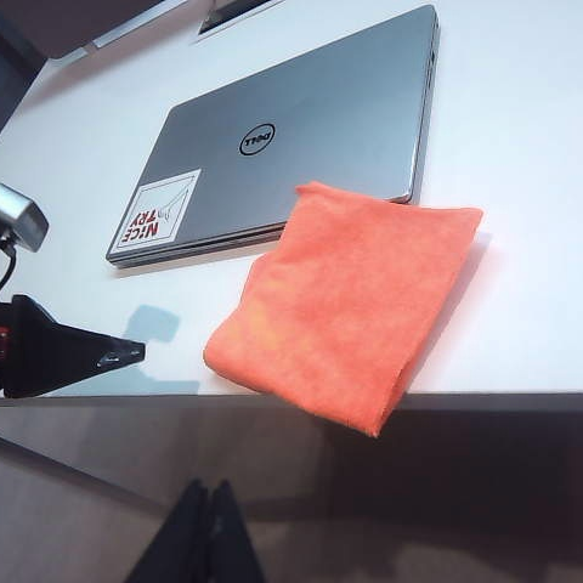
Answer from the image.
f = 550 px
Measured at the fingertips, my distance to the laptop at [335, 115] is 43.7 cm.
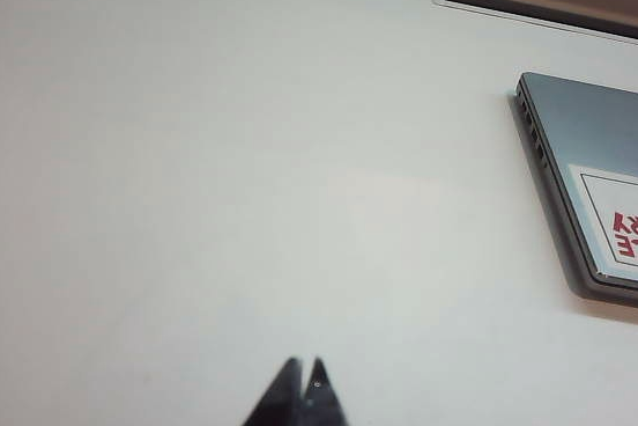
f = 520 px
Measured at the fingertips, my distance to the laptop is 34.5 cm.
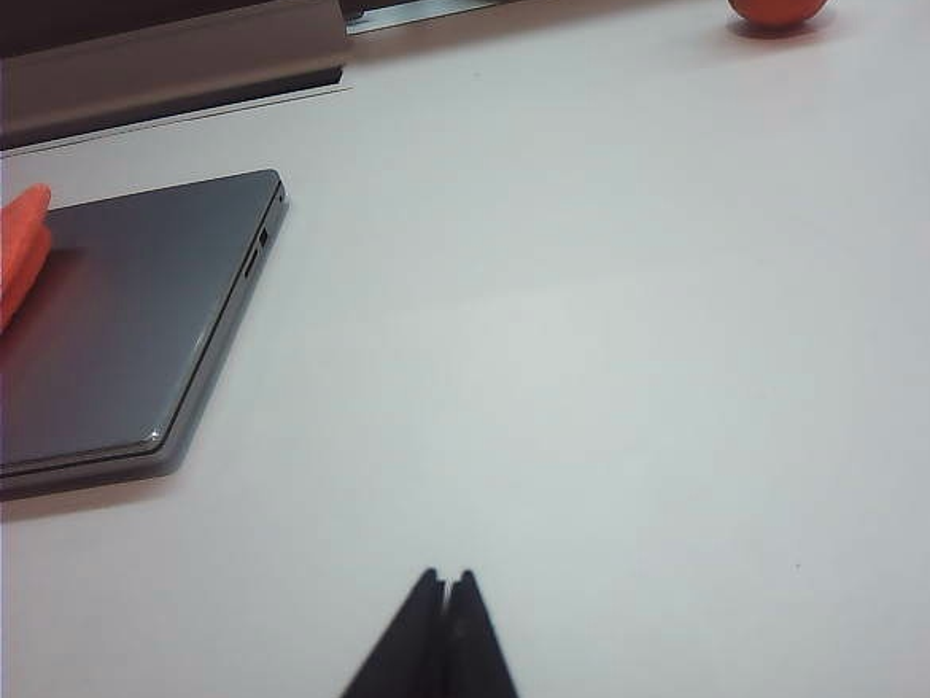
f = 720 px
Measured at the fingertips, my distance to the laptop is 29.4 cm.
